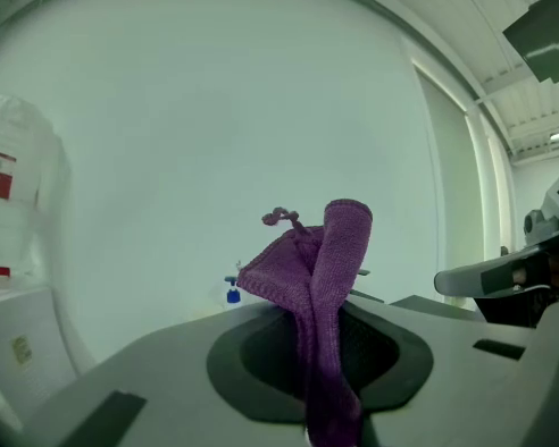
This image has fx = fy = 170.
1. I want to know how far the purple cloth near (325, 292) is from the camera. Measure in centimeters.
It's roughly 8.8 centimeters from the lens.
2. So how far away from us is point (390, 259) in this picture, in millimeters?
That's 559 millimeters.
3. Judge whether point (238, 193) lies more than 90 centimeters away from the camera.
no
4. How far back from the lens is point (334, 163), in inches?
Close to 20.0 inches.
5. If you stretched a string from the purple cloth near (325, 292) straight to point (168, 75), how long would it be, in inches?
Straight line: 26.8 inches.
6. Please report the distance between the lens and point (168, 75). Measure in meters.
Approximately 0.382 meters.
